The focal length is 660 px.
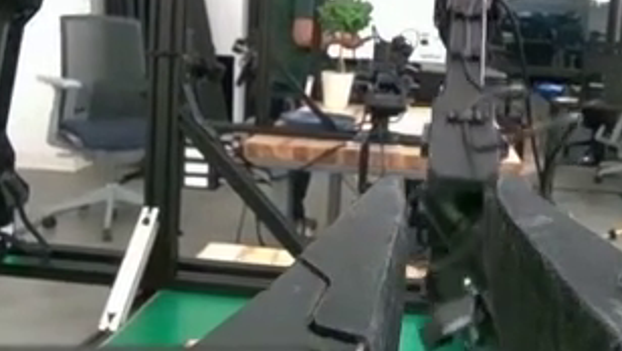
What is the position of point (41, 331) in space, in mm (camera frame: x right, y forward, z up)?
(-315, 847, -182)

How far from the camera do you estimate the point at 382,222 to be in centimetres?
8.5

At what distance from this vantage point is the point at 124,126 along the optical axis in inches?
142.72

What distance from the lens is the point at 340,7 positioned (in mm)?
2765

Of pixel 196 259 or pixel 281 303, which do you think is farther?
pixel 196 259

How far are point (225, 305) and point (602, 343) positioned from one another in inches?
31.81

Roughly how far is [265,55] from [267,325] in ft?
9.357

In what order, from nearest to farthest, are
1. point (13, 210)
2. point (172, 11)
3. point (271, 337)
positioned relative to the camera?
point (271, 337) → point (172, 11) → point (13, 210)

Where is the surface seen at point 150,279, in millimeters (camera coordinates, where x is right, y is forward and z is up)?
(-199, 882, -128)

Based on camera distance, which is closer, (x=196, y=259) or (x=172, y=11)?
(x=172, y=11)

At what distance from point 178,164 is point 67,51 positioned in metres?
3.080

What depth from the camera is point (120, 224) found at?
358.7cm

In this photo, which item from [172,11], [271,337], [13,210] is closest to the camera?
[271,337]

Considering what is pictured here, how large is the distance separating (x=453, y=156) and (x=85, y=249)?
0.616 meters

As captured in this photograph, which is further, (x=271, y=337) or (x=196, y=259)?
(x=196, y=259)

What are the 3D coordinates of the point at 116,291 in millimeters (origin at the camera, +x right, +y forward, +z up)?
(-221, 812, -131)

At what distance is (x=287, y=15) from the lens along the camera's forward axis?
3.209 metres

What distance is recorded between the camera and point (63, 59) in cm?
367.6

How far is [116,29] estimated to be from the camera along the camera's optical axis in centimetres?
358.6

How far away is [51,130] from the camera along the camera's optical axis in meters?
3.723

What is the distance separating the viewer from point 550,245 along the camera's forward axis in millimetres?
77

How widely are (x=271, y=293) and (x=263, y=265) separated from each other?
87.6 cm

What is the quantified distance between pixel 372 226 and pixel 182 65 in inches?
31.04
